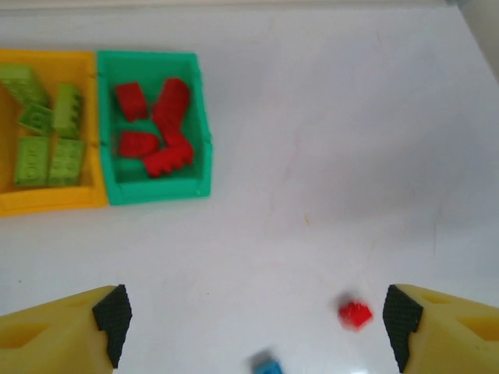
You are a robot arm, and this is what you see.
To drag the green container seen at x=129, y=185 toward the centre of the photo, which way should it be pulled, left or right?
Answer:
Right
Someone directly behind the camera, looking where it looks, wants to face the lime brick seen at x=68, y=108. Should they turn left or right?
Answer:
Left
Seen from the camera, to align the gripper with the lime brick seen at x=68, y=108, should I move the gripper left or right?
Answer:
Left
